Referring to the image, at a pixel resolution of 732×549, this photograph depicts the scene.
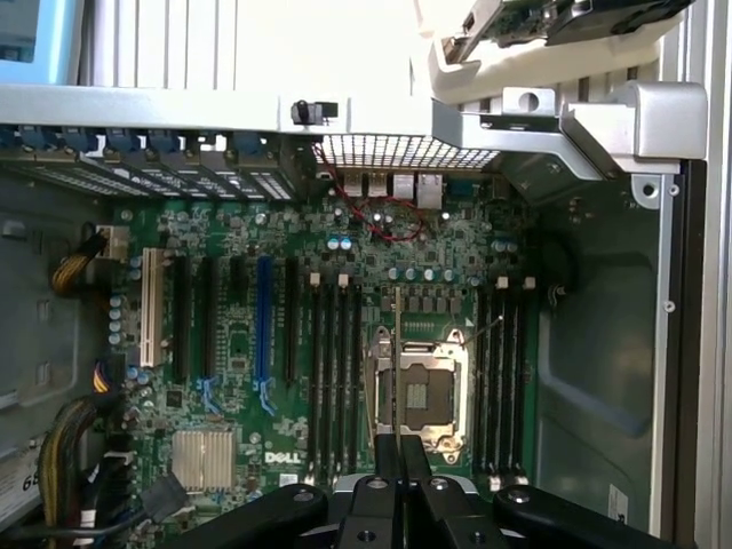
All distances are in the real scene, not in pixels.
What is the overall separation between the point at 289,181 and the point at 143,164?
0.080 metres

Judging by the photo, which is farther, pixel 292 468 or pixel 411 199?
pixel 292 468

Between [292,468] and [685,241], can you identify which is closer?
[685,241]

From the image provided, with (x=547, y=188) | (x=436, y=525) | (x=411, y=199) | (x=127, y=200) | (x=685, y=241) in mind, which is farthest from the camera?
(x=127, y=200)

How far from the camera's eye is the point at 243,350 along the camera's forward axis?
340mm

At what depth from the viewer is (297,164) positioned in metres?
0.283

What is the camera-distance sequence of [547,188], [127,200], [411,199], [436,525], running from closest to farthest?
[436,525] → [547,188] → [411,199] → [127,200]

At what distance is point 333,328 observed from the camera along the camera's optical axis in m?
0.340

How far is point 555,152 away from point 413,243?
149 mm

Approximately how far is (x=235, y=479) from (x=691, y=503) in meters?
0.285

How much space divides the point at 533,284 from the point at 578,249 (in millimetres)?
44

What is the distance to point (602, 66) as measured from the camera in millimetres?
359

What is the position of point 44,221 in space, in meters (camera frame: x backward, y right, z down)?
(-0.273, -0.197, -0.036)

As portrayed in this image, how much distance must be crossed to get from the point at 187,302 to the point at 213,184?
102 mm

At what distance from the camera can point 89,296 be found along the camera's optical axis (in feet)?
1.035

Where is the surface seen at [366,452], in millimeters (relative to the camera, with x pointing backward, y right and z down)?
(-341, 1, 131)

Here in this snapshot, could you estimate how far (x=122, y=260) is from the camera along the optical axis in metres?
0.332

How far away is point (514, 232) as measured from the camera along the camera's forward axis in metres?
0.344

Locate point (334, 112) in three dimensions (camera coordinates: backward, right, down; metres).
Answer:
(-0.189, -0.013, -0.070)

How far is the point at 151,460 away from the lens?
0.337 metres

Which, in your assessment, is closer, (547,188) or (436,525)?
(436,525)

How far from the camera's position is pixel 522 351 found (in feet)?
1.115

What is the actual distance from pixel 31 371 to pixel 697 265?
1.172ft
